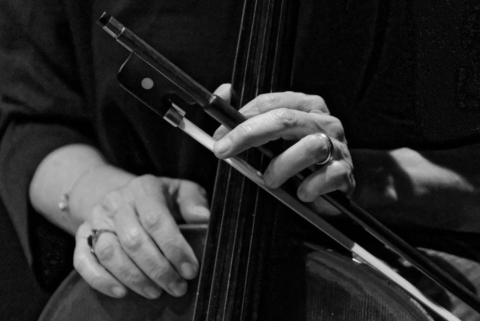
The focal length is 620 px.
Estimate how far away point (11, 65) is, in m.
0.561
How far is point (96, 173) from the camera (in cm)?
56.2
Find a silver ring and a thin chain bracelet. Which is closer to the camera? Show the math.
Silver ring: pixel (328, 148), depth ≈ 41.6 cm
Thin chain bracelet: pixel (67, 194), depth ≈ 55.2 cm
Compare the depths: 41.6 < 55.2
Closer to the camera: silver ring
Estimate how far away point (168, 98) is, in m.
0.410
